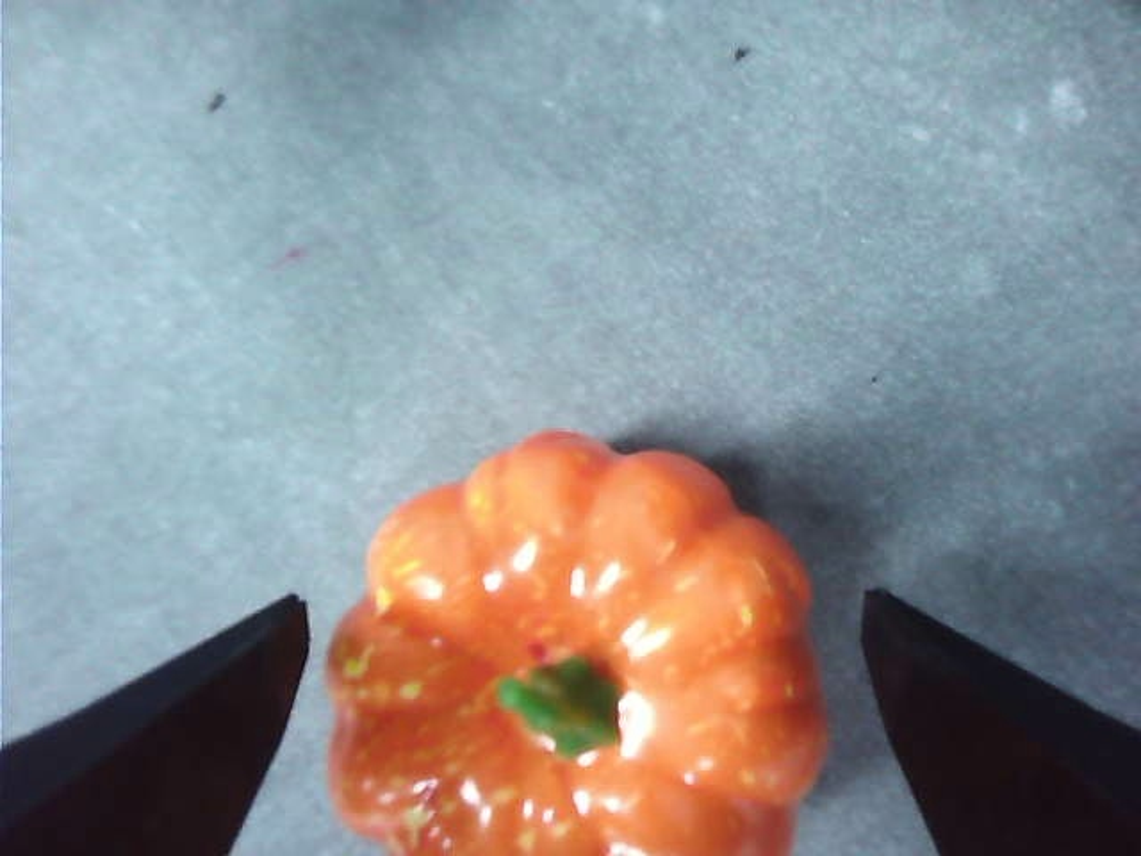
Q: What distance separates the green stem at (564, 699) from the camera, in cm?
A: About 10.9 cm
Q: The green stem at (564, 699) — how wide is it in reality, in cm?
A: About 1.3 cm
